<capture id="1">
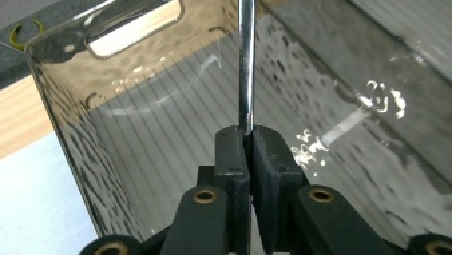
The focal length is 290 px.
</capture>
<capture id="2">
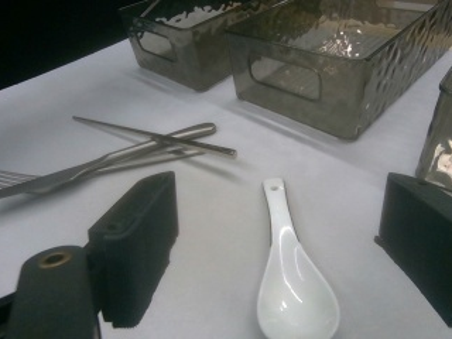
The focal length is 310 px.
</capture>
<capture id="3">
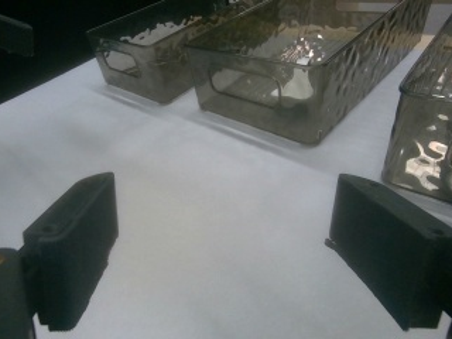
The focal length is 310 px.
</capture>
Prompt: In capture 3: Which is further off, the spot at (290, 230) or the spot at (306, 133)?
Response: the spot at (306, 133)

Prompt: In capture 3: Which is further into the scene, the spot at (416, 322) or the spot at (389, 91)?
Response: the spot at (389, 91)

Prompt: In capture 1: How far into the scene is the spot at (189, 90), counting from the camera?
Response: 25.7 centimeters

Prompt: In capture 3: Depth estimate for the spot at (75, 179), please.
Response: 29.6 centimeters

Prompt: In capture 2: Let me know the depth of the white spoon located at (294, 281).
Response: 18.3 centimeters

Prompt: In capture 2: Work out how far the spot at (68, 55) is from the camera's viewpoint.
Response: 67.0 centimeters

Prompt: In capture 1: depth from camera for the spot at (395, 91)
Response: 19.2 centimeters

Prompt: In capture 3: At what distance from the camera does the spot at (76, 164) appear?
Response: 31.4 centimeters

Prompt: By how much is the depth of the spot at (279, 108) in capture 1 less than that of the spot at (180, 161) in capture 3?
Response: 5.4 centimeters

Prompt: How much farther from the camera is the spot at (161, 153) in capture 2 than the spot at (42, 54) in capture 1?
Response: 9.0 centimeters

